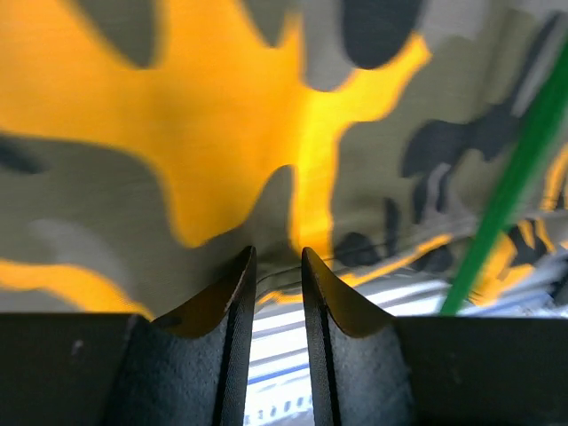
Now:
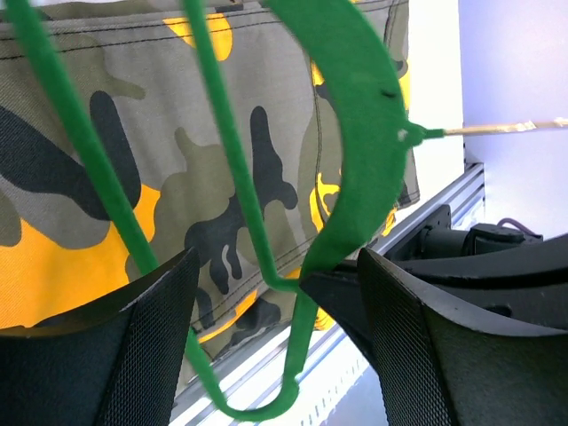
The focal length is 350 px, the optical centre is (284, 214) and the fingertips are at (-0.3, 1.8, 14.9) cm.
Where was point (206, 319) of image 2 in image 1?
[390, 245]
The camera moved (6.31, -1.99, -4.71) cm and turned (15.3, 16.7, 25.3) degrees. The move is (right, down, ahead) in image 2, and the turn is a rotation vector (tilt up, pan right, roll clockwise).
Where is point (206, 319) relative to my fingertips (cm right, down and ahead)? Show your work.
In image 1: (390, 245)
Lens distortion: small
Without the rotation = (390, 245) rotated by (-15.3, -16.7, -25.3) degrees = (313, 310)
Parallax in x = 313 - 206 = 107 px
Pixels from centre = 313 - 284 = 29 px
Depth = (focal length × move right - pixels from centre × move ahead) / parallax = (350 × 6.31 - 29 × (-4.71)) / 107 = (2208.5 - (-136.59)) / 107 = 2345.09 / 107 = 21.9 cm
Right of the camera = (x - centre x) × depth / focal length = (206 - 284) × 21.9 / 350 = -4.9 cm
Down from the camera = (y - centre y) × depth / focal length = (319 - 214) × 21.9 / 350 = 6.6 cm
Offset = (right, down, depth) - fingertips = (-4.9, 6.6, 21.9) - (-0.3, 1.8, 14.9) = (-4.6, 4.8, 7.0) cm
Between the fingers? no
